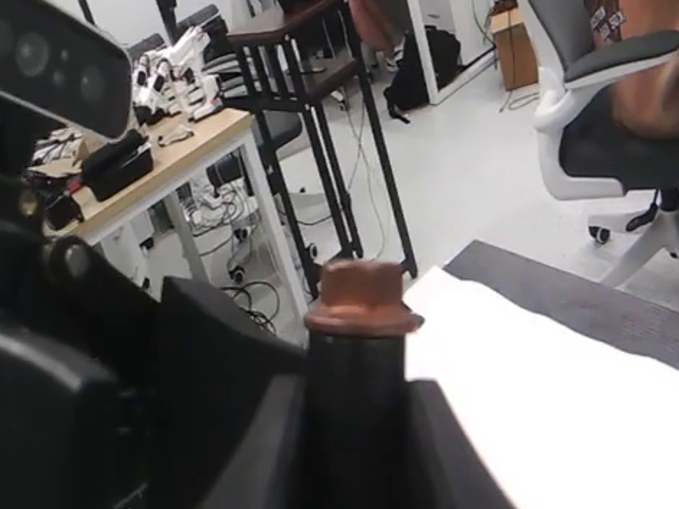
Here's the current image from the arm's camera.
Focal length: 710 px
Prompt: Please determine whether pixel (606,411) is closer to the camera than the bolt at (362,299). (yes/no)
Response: no

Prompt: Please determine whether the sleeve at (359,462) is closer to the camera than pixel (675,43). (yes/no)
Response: yes

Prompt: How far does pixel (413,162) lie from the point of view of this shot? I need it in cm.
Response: 306.0 cm

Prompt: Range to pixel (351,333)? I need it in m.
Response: 0.115 m

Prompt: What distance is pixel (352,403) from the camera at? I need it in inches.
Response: 4.6 in

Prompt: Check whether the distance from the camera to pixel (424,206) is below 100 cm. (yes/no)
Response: no

